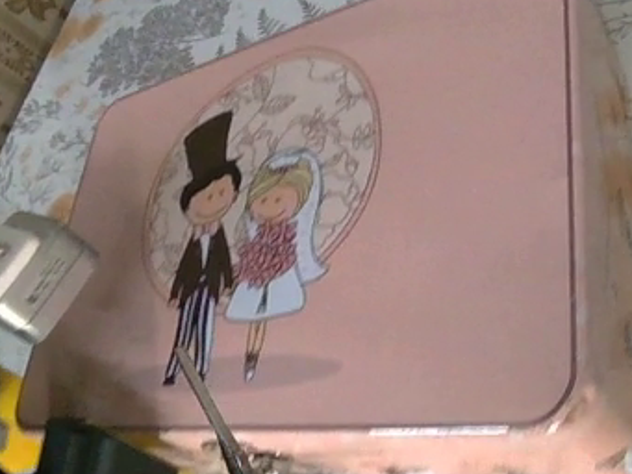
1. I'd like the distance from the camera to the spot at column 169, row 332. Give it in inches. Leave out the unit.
10.5
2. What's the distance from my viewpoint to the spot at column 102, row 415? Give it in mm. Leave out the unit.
270
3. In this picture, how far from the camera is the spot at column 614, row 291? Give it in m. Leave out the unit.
0.215
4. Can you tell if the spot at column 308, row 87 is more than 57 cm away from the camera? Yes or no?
No.
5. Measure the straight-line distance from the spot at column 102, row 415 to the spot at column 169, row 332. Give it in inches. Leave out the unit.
1.7
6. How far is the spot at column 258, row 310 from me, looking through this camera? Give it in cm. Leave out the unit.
24.5
